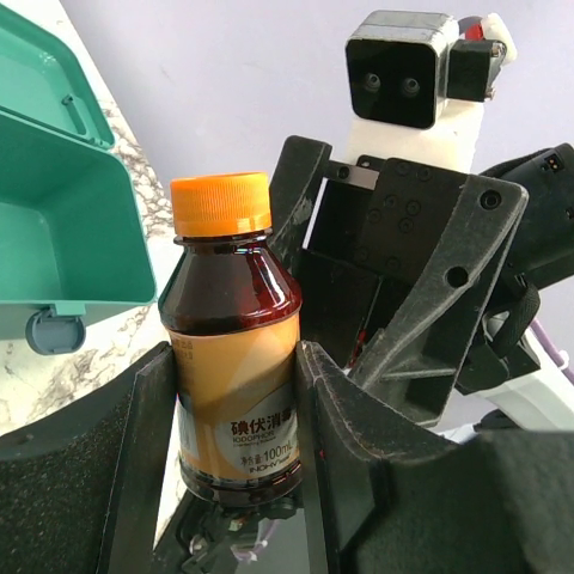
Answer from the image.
How far in front of the end effector tip, along its axis, is the teal tray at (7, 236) in inches?
=> roughly 10.4 inches
Relative to my gripper, is the teal tray on the left or the right?
=> left
